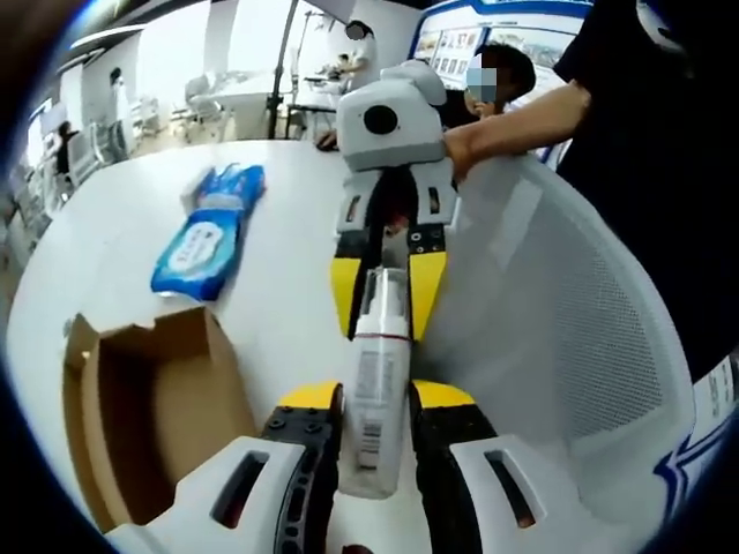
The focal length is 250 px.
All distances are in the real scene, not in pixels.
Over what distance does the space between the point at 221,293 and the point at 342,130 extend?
0.874ft

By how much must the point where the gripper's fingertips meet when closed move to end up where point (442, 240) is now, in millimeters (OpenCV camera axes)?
(40, -70, 11)

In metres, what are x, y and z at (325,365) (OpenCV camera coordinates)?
(-0.061, 0.105, 0.265)

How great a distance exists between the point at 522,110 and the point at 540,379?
31.5 cm

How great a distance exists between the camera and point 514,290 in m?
0.28

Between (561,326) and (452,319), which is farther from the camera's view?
(452,319)

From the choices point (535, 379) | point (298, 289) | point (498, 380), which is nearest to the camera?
point (535, 379)

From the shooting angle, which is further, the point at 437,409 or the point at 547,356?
the point at 547,356

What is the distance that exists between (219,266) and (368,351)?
0.27m

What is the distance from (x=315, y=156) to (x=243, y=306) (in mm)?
485

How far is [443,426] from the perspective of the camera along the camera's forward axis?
68 mm

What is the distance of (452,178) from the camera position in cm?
15.8

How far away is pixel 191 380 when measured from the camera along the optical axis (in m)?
0.20

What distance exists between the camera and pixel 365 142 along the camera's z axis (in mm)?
153

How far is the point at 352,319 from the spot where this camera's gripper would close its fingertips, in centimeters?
3.2

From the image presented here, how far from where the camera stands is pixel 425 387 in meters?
0.10

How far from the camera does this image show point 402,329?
0.12 metres

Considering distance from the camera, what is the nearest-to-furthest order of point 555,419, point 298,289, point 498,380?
point 555,419
point 498,380
point 298,289

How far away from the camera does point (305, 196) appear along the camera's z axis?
0.46 m

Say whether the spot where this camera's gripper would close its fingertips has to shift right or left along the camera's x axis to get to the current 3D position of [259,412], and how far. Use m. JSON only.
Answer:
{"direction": "left", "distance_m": 0.124}

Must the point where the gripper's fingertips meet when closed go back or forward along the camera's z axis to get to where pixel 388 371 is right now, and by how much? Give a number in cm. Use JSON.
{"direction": "back", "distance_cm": 2.0}

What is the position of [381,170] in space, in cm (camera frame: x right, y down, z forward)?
(0.3, -8.0, 17.5)

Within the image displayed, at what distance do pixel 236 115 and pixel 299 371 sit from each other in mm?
2415

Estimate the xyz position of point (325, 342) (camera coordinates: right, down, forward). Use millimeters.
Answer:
(-64, 81, 283)

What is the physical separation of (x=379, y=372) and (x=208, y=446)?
23.0 cm

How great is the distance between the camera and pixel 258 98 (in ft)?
4.77

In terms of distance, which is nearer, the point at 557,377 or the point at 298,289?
the point at 557,377
